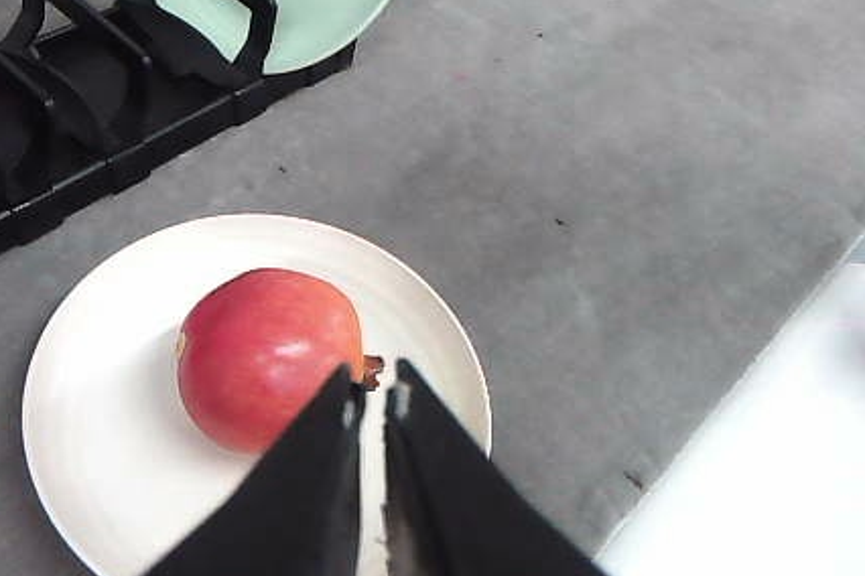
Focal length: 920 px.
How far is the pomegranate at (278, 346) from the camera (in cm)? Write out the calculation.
Actual size: about 8.0 cm
Edge pixels: (184, 400), (352, 305)
Size in the image = sqrt((352 - 184)^2 + (400 - 305)^2) = 193 px
Depth = focal length * actual size / size in the image = 920 * 8.0 / 193 = 38.1 cm
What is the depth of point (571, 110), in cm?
63.0
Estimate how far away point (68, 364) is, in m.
0.41
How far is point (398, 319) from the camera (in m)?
0.46
